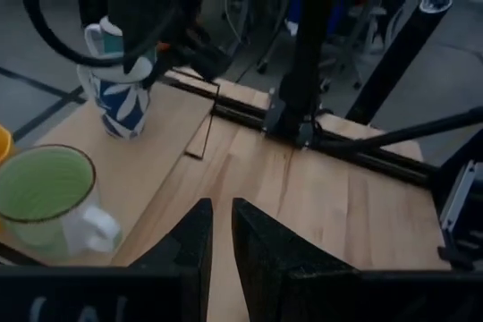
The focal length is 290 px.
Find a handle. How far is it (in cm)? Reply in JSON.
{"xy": [109, 238], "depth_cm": 25.9}
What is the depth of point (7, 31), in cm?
257.7
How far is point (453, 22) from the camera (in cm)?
422.7
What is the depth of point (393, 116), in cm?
231.7
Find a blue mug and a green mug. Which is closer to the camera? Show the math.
Blue mug: at (113, 88), depth: about 37.2 cm
Green mug: at (43, 196), depth: about 28.6 cm
Comparison: 28.6 < 37.2
Answer: green mug
